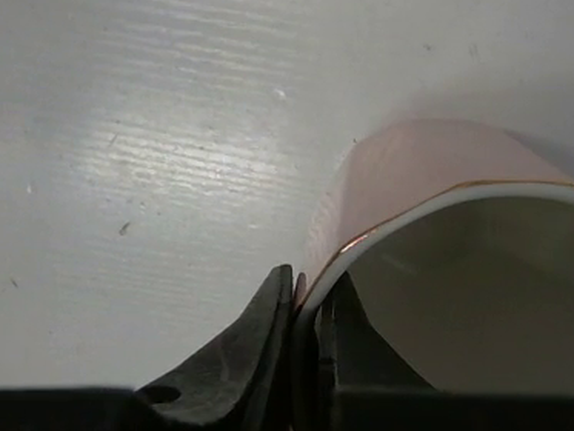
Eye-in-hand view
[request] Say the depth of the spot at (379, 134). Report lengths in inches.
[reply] Estimated at 8.4 inches.
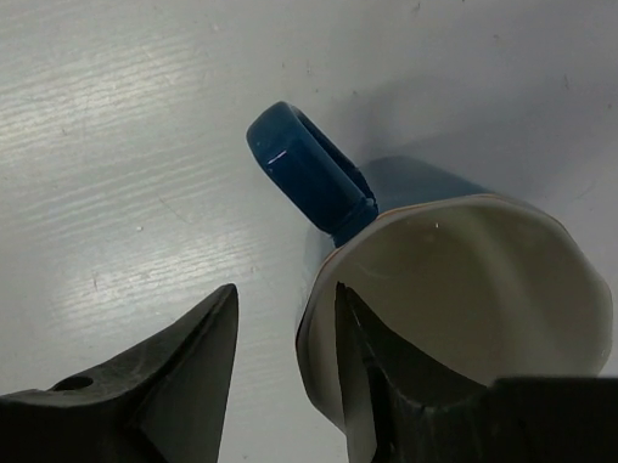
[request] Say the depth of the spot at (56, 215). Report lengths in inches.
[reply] Estimated at 9.1 inches.
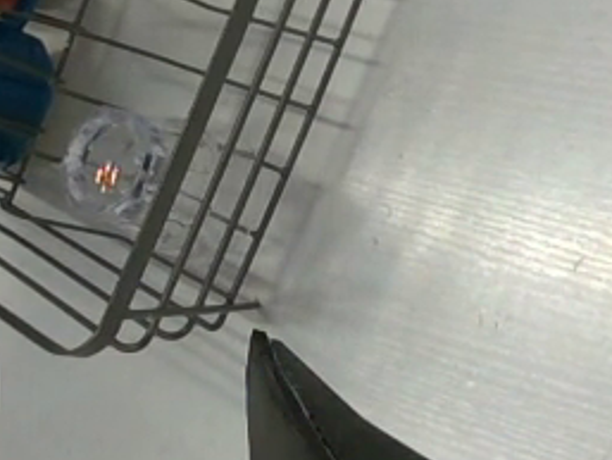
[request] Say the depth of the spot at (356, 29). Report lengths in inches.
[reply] Estimated at 17.2 inches.
